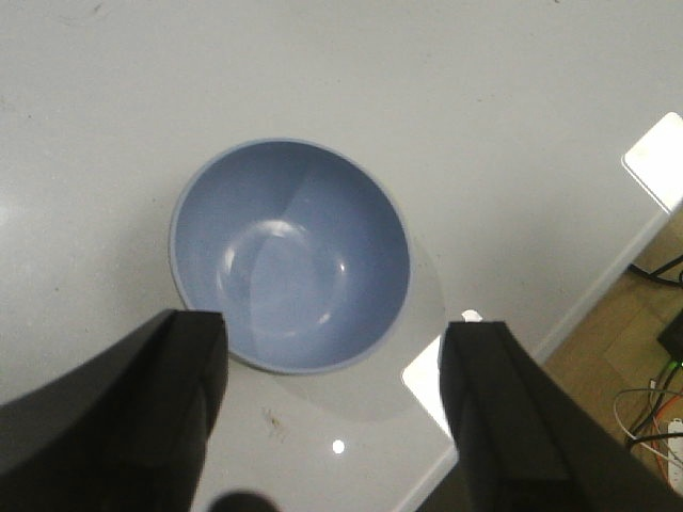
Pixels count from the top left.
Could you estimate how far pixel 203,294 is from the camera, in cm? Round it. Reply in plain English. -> Pixel 203,294 appears at a camera distance of 30 cm.
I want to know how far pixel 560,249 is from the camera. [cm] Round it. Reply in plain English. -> The distance from the camera to pixel 560,249 is 39 cm.
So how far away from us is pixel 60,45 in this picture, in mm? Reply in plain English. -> The depth of pixel 60,45 is 366 mm.
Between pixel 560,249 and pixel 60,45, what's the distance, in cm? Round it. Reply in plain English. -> Straight-line distance, pixel 560,249 to pixel 60,45: 39 cm.
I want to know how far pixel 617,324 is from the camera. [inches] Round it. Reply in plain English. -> The camera sees pixel 617,324 at a depth of 49 in.
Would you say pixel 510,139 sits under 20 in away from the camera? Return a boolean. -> True
